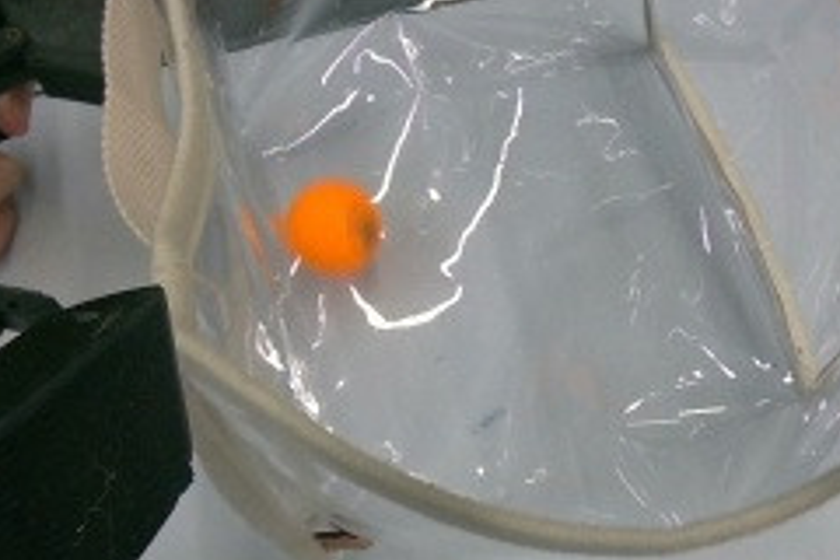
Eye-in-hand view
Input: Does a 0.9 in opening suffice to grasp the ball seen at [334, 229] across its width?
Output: nope
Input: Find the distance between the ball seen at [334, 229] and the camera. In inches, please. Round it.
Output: 14 in
